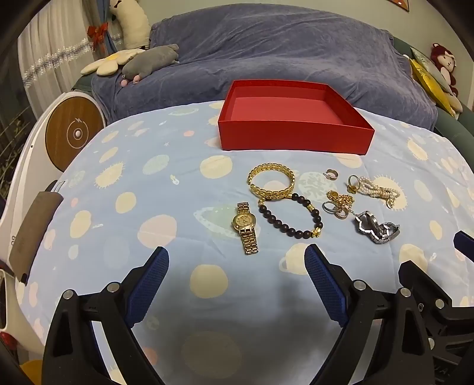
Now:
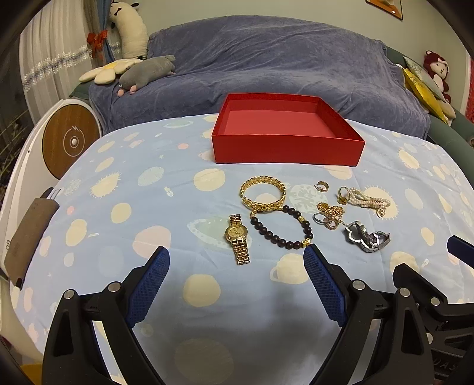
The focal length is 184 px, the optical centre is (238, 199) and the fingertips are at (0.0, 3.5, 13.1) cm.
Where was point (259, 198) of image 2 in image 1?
[267, 186]
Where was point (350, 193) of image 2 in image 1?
[360, 182]
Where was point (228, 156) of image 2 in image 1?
[235, 143]
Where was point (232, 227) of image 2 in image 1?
[240, 216]
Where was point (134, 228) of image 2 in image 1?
[139, 217]
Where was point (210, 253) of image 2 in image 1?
[218, 242]
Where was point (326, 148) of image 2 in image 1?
[335, 135]
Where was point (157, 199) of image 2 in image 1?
[163, 188]
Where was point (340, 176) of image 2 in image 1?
[349, 165]
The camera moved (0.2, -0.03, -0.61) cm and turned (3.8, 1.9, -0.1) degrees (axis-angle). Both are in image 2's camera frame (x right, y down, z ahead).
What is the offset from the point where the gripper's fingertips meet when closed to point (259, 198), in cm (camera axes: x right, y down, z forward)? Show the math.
Match in image 1: (267, 186)
Lens distortion: small
Corrected for the turn = (267, 186) rotated by (-3.8, -1.9, 0.1) degrees = (261, 198)
Parallax in x = 261 - 259 = 2 px, too small to triangulate
Depth by eye ~ 22.7 cm
Right of the camera = (x - centre x) * depth / focal length = (259 - 238) * 22.7 / 184 = 2.6 cm
Down from the camera = (y - centre y) * depth / focal length = (198 - 199) * 22.7 / 184 = -0.1 cm
Offset = (right, down, depth) - fingertips = (2.6, -0.1, 22.7) - (0.0, 3.5, 13.1) = (2.6, -3.6, 9.6) cm
Between the fingers? no
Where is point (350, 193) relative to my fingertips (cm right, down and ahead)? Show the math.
Match in image 1: (360, 182)
Lens distortion: too large to triangulate
Depth by eye ~ 21.6 cm
Right of the camera ~ 15.2 cm
Down from the camera ~ -0.8 cm
Offset = (right, down, depth) - fingertips = (15.2, -0.8, 21.6) - (0.0, 3.5, 13.1) = (15.2, -4.3, 8.5) cm
Between the fingers? no
